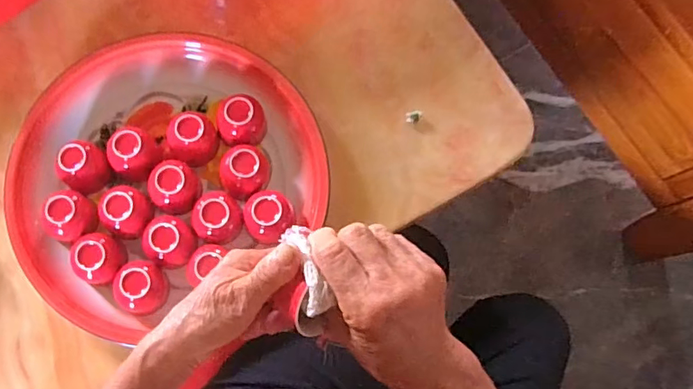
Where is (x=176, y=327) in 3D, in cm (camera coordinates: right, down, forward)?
(-11.1, 8.7, 31.3)

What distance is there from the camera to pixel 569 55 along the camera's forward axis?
117.2 cm

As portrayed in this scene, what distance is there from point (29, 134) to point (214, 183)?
20.7cm

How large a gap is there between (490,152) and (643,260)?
30.93 inches

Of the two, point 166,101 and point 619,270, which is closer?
point 166,101

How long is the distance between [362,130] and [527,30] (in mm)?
804

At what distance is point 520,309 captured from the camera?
0.642m

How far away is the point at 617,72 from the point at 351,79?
2.185 ft

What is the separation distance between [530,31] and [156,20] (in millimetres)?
893

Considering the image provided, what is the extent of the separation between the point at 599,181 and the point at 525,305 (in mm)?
713

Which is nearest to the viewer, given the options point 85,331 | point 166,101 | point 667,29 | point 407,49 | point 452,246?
point 85,331

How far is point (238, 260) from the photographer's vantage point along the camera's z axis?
0.340 m

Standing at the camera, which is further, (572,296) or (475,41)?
(572,296)

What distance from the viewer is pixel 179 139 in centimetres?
53.0

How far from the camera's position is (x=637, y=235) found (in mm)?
1223

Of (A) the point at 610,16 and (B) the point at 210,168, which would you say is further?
(A) the point at 610,16

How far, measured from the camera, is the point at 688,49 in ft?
3.059

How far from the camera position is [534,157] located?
1.254 meters

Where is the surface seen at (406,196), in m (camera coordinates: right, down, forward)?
(0.060, 0.004, 0.586)

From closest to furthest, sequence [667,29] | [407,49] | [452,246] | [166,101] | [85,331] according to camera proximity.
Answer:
[85,331] < [166,101] < [407,49] < [667,29] < [452,246]

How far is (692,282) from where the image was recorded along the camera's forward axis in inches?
47.93

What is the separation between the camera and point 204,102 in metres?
0.583

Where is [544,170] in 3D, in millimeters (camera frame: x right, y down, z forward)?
(431, -46, 1266)
